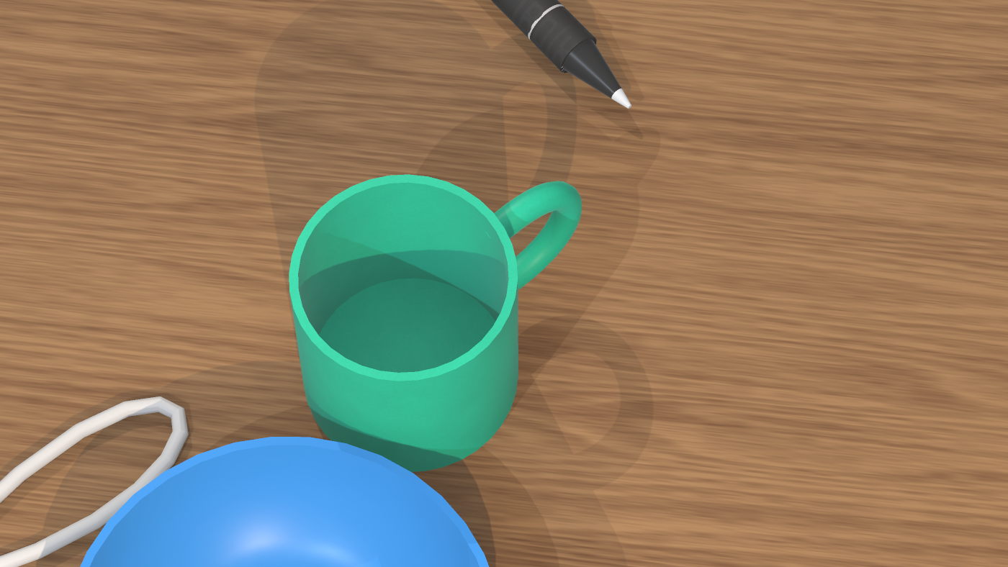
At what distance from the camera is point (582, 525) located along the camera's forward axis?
115.0 centimetres

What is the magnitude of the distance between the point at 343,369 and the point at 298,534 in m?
0.07

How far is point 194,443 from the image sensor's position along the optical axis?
1.16 metres

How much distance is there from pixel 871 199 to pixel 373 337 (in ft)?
0.61

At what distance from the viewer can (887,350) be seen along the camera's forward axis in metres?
1.18

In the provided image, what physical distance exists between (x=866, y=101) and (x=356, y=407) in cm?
23.3

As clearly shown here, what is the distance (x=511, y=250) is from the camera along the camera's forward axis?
1109mm

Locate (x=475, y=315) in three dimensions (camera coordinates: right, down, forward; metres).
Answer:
(-0.010, 0.011, 1.180)

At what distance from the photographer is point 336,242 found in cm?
113.8

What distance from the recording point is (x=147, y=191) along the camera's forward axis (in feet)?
3.96

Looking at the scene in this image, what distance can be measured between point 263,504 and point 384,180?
0.12m

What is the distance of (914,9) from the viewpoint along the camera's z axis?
1.24 metres

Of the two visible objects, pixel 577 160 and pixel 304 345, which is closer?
pixel 304 345

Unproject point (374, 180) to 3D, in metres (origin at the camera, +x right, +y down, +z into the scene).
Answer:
(-0.043, -0.034, 1.120)

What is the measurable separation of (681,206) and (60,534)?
0.813 ft

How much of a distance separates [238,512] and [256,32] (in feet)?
0.64

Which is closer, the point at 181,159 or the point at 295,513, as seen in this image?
the point at 295,513

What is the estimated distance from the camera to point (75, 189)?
3.959 ft

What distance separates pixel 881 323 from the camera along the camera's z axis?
1182 millimetres

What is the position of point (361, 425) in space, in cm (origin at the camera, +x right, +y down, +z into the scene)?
(-4.8, 4.8, 113.0)
